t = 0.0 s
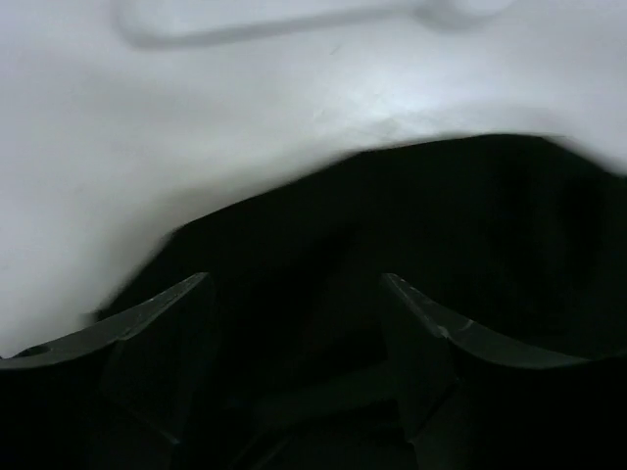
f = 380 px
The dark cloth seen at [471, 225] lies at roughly 24 cm from the camera.
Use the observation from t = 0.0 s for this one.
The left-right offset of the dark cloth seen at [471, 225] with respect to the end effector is 10 cm right.
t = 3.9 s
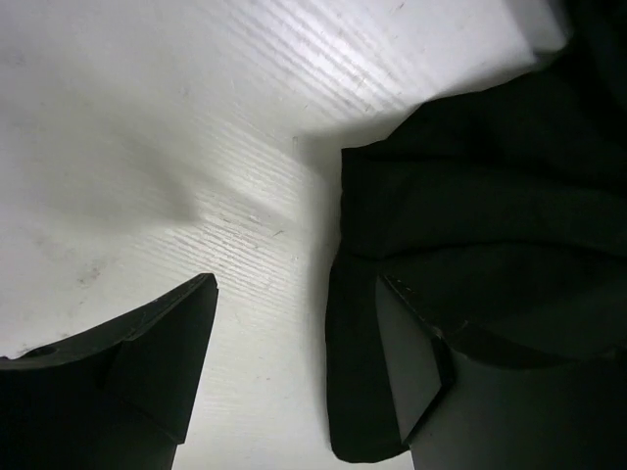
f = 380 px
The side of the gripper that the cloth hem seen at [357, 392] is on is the right.
